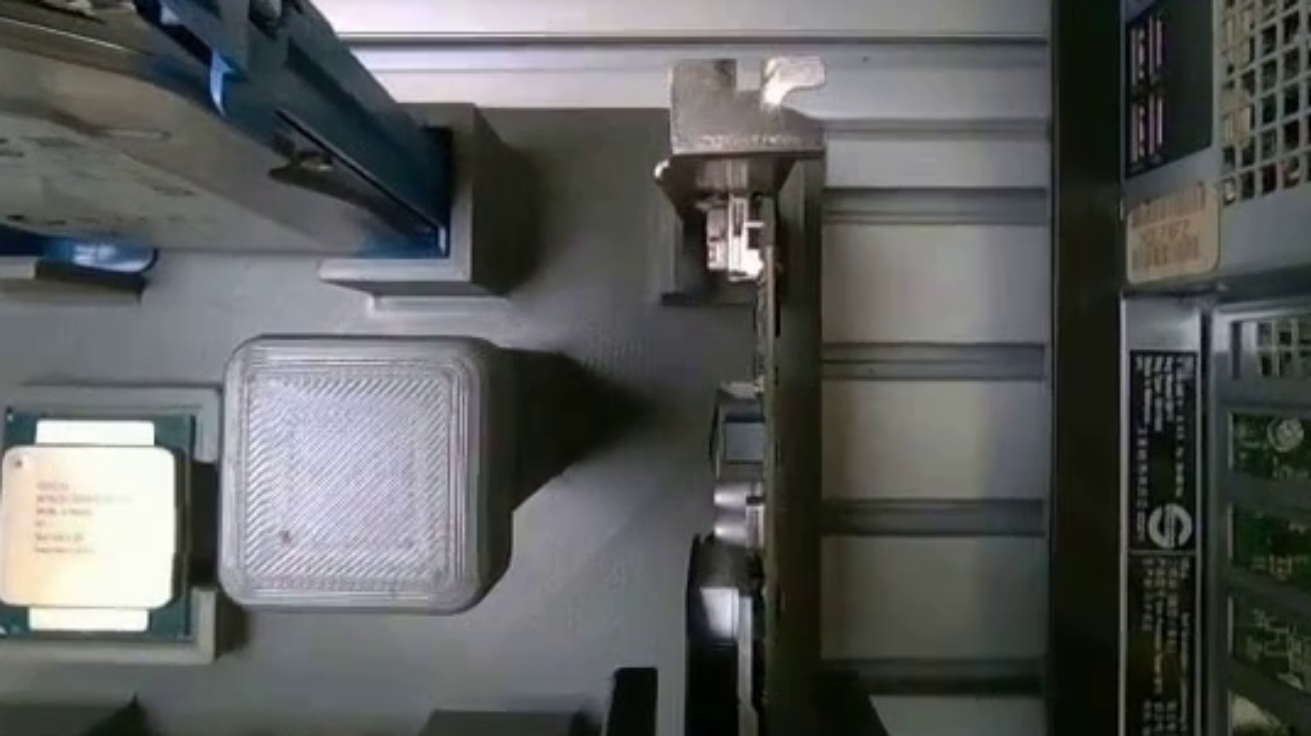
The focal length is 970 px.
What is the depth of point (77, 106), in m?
0.120
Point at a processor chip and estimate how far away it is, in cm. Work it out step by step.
Pixel: (89, 512)
Edges: (88, 446), (88, 607)
Apparent size = 607 - 446 = 161 px
True size ~ 3.8 cm
Distance from the camera = focal length * true size / apparent size = 970 * 3.8 / 161 = 22.9 cm
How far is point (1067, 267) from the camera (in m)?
0.227
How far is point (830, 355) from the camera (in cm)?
24.6
